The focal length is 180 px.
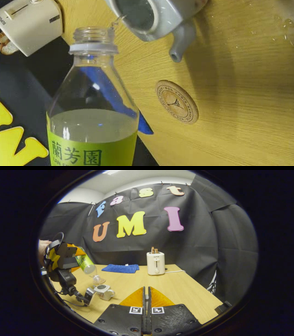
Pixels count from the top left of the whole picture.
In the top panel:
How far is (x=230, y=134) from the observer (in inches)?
9.84

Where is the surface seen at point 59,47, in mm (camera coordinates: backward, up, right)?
(-553, 156, -298)

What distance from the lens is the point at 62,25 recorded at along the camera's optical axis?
459 millimetres

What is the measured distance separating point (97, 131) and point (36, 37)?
1.362ft

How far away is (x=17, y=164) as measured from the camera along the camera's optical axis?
45.3 centimetres

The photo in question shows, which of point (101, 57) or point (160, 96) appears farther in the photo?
point (160, 96)

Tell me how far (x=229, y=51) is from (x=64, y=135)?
17.8 centimetres

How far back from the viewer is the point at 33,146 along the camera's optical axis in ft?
1.609

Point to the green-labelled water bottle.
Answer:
[92, 154]

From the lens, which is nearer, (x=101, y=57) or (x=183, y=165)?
(x=101, y=57)

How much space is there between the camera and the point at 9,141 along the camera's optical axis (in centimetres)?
44.5

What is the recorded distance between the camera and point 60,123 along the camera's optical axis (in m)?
0.081

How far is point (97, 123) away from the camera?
84 millimetres

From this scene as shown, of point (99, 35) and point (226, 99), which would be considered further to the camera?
point (226, 99)

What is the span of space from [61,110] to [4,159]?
658mm

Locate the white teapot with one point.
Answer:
(156, 1)

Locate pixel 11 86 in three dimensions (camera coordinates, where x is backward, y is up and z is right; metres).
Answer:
(-0.462, 0.006, -0.451)

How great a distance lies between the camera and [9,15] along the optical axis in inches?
11.04

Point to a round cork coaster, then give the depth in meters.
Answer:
(177,102), 0.322 meters

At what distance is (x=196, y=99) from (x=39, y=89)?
1.643ft
